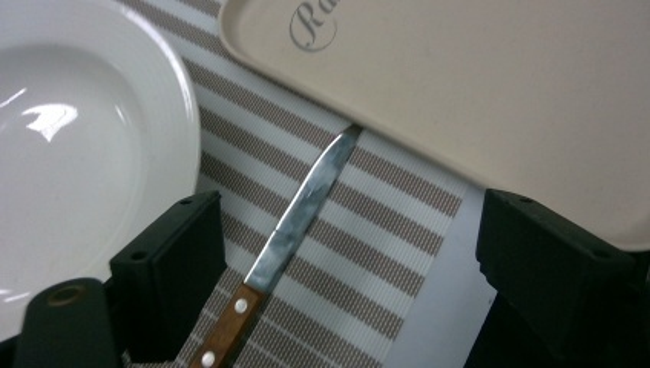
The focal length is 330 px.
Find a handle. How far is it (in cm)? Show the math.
Position in the image: (238, 316)
Endpoints: (216, 324), (240, 338)
Span in the image = sqrt((240 - 216)**2 + (338 - 324)**2) = 28 px
Real span ~ 1.3 cm
Depth = focal length * real span / span in the image = 330 * 1.3 / 28 = 15.3 cm
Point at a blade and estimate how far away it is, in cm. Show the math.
Position in the image: (287, 235)
Endpoints: (256, 287), (354, 125)
Span in the image = sqrt((354 - 256)**2 + (287 - 125)**2) = 189 px
Real span ~ 10.2 cm
Depth = focal length * real span / span in the image = 330 * 10.2 / 189 = 17.8 cm
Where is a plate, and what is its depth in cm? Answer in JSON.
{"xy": [100, 128], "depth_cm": 19.5}
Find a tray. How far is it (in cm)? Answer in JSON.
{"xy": [502, 83], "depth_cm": 18.8}
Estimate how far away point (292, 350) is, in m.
0.16
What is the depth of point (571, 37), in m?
0.19
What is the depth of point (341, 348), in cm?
16.2
